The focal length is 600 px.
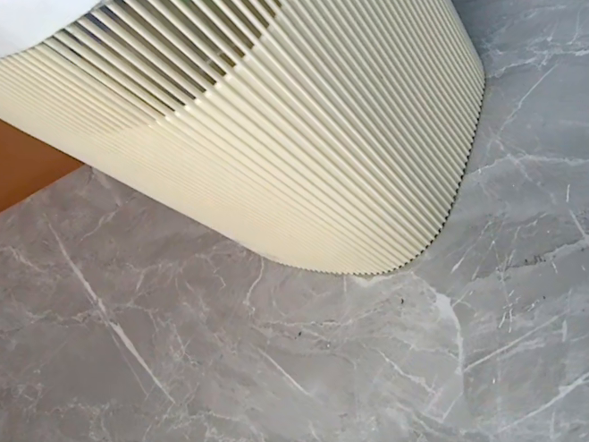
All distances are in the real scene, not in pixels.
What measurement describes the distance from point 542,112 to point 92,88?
11.08 inches

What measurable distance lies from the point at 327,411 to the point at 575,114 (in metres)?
0.247

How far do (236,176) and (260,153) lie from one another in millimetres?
23

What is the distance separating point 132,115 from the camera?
29.6 cm

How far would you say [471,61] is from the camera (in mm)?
425

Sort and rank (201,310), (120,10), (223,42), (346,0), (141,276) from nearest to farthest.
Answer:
(120,10) < (223,42) < (346,0) < (201,310) < (141,276)

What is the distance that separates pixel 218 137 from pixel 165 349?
0.924 ft

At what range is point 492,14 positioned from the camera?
472mm

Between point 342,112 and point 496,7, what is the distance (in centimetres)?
23.6

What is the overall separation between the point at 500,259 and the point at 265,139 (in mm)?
168

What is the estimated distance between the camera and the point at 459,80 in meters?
0.410

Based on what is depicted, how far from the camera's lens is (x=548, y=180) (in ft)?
1.219

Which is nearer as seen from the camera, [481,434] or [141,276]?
[481,434]

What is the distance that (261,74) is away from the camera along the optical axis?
0.284 metres

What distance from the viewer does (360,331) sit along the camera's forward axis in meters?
0.423

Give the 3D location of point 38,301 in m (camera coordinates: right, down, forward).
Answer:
(-0.244, 0.068, 0.710)

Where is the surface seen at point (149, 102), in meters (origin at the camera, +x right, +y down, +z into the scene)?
(-0.060, -0.051, 0.285)

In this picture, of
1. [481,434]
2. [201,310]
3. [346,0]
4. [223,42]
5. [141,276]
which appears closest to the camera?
[223,42]

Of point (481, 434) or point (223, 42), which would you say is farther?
point (481, 434)

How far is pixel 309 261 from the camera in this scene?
0.442m

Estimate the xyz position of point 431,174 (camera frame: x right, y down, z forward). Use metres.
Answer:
(0.090, -0.029, 0.389)

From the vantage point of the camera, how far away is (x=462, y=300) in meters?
0.380
